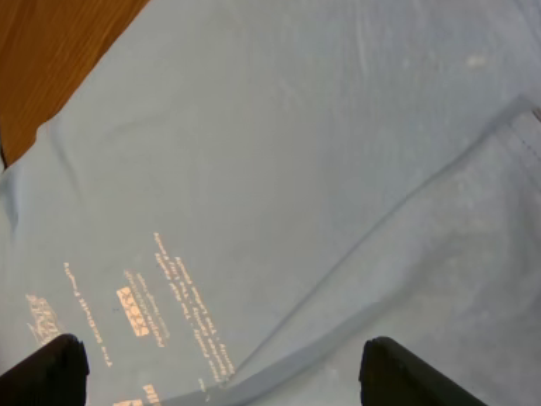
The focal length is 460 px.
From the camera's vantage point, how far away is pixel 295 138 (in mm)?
254

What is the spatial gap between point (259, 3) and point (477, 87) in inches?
4.80

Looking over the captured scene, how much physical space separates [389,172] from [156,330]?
0.21 metres

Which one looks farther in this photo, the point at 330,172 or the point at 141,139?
the point at 141,139

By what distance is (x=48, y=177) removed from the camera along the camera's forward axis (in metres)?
0.38

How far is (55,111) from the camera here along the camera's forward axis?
0.36m

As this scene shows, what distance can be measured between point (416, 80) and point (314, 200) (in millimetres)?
79

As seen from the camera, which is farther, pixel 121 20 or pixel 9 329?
pixel 9 329

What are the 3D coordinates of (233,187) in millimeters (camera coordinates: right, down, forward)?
(-23, -10, 281)

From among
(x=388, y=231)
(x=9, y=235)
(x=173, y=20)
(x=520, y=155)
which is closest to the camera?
(x=520, y=155)

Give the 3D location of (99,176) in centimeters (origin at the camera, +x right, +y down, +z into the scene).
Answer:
(-13.5, -2.1, 34.7)

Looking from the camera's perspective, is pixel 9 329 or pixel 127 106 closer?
pixel 127 106

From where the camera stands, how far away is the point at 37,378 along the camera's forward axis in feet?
0.23

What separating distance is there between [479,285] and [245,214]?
130mm

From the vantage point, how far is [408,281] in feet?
0.77

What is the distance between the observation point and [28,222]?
0.41 m

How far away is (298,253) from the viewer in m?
0.27

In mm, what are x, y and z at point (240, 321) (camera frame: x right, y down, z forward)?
(-20, 76, 296)

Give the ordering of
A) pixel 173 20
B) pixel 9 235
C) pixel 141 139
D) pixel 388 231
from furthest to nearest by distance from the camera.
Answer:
pixel 9 235 → pixel 141 139 → pixel 173 20 → pixel 388 231

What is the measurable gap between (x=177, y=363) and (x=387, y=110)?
232 mm

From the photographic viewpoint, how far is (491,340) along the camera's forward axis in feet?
0.72

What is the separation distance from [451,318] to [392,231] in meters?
0.05

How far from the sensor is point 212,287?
0.996 feet
